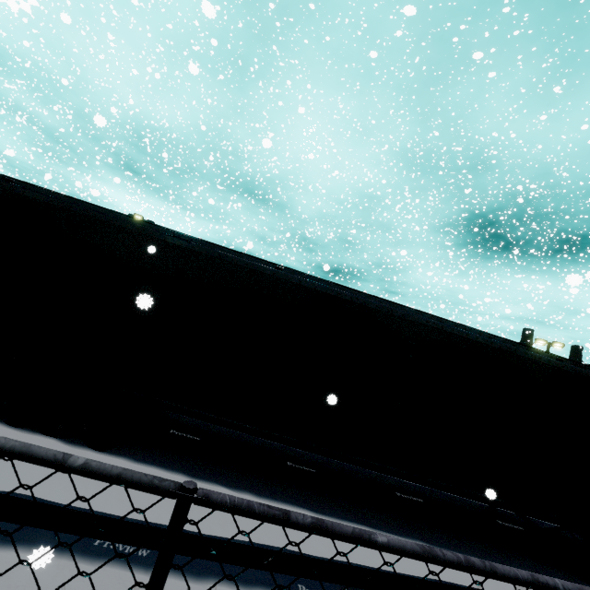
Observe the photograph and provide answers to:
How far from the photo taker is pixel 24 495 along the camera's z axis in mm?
3869

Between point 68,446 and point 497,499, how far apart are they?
7007mm

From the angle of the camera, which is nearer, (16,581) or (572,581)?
(16,581)

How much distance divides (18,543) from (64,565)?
1.92 ft

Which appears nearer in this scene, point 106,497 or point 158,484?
point 158,484

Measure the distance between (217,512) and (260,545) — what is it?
98 cm

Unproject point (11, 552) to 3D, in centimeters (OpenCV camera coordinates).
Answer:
(-295, 268, 307)

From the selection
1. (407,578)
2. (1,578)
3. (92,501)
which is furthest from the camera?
(407,578)

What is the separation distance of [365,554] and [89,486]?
3760 mm

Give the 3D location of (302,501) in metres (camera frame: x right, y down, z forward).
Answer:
(0.13, 3.46, 4.96)

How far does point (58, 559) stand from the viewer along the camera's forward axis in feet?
10.4

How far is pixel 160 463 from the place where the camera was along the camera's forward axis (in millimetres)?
4738

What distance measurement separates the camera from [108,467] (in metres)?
0.78

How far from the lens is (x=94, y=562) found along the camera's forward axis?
324 cm

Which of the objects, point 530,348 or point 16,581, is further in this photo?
point 530,348

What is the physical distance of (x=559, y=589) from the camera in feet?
2.96

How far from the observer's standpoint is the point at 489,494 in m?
4.53

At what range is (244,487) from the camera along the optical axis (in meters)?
4.81

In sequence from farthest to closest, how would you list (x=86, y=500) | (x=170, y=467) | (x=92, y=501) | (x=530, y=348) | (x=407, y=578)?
(x=530, y=348) → (x=170, y=467) → (x=407, y=578) → (x=92, y=501) → (x=86, y=500)

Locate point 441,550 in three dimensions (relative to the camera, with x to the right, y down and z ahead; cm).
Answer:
(44, 77, 88)

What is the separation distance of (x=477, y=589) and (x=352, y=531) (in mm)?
6501

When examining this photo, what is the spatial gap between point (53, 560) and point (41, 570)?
0.44 feet

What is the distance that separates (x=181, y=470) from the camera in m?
4.72
